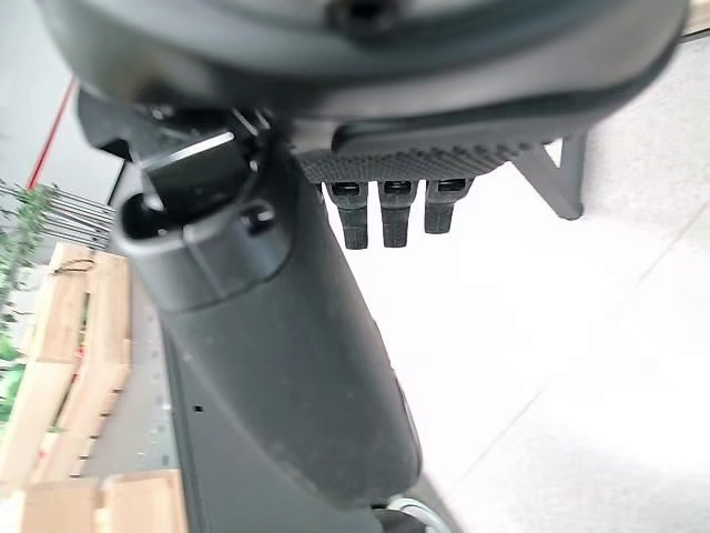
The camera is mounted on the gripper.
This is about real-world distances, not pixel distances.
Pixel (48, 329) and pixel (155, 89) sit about 765 millimetres from each other.
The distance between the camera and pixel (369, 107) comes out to 51 millimetres.
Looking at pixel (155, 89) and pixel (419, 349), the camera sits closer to pixel (155, 89).
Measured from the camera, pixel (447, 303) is 629 millimetres away.
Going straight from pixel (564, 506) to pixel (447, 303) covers 335 millimetres.
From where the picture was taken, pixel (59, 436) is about 620 millimetres away.
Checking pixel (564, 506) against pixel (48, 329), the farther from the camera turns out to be pixel (48, 329).
